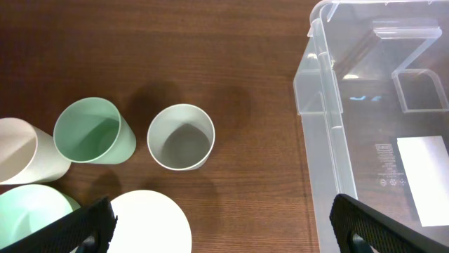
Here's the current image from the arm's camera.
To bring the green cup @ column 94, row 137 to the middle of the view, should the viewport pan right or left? Left.
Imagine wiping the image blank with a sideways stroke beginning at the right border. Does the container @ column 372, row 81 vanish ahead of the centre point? Yes.
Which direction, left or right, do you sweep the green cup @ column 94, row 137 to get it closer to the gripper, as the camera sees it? Right.
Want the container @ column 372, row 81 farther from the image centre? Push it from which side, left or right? Left.
